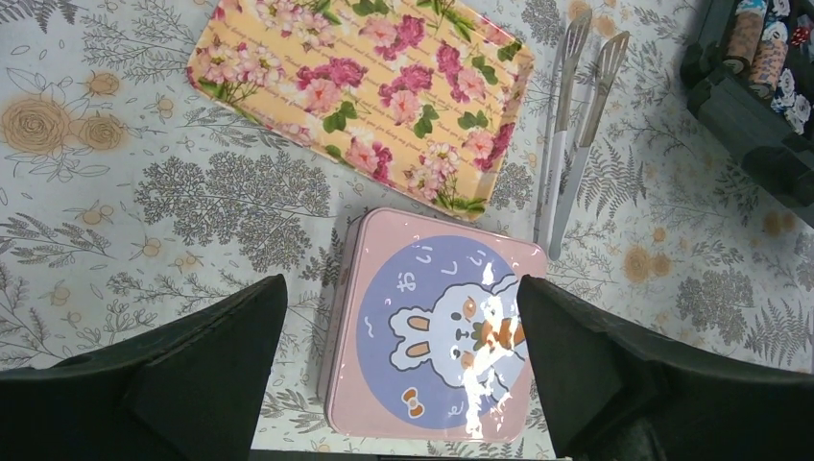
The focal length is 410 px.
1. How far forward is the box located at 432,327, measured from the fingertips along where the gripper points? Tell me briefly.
The approach-axis offset between the TCP and the box located at 432,327 is 79 millimeters.
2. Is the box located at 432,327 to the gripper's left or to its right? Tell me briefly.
From the hand's current position, the box located at 432,327 is to the right.
